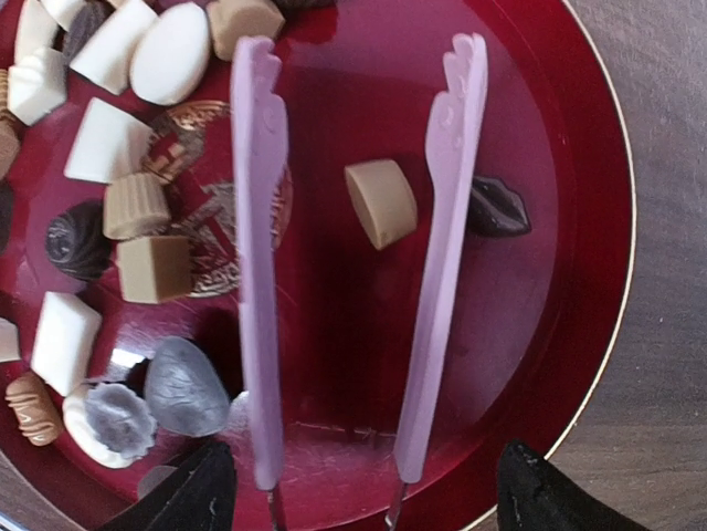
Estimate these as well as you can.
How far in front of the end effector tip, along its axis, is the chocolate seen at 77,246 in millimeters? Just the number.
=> 36
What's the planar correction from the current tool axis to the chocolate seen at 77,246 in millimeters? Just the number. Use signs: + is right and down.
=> -100, -50
